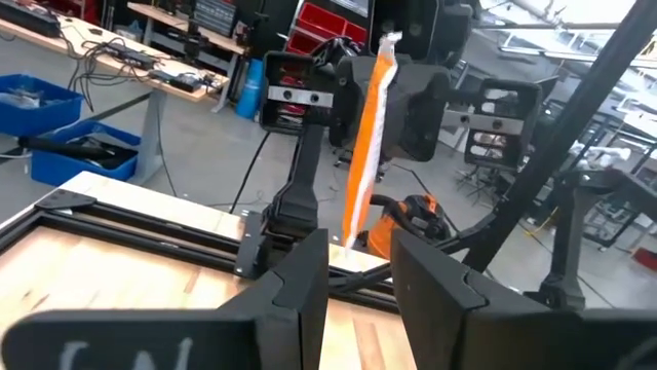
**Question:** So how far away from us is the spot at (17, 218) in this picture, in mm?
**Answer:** Approximately 478 millimetres.

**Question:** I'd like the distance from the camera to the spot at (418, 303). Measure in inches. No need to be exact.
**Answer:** 3 inches.

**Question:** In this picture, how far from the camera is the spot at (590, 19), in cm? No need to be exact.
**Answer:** I'd say 404 centimetres.

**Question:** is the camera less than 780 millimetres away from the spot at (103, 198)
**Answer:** Yep

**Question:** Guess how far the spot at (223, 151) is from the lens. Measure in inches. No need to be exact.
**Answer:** Maybe 121 inches.

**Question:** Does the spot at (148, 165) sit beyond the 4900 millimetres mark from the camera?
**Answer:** Nope

